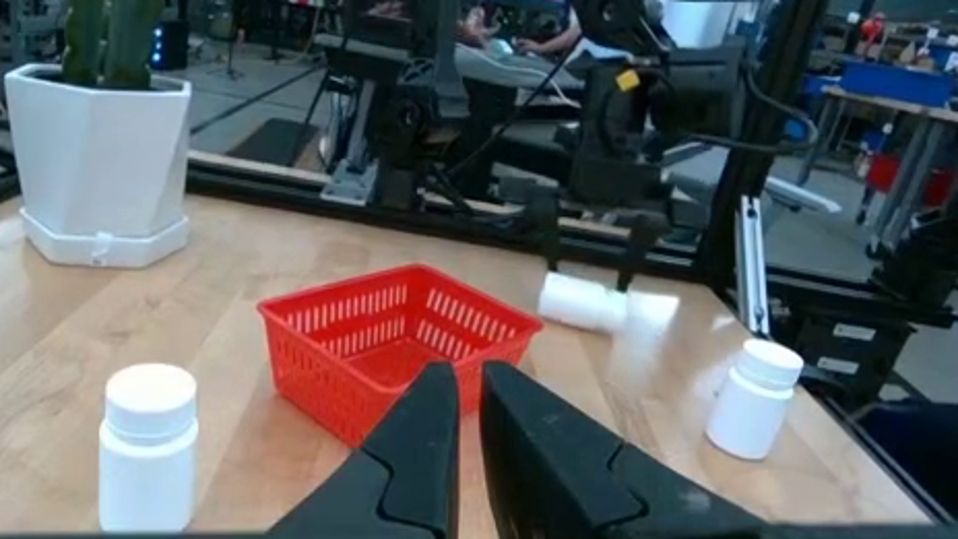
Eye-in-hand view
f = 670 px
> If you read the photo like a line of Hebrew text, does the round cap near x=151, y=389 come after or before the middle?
after
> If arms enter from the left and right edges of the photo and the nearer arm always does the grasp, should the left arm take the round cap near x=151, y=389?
yes
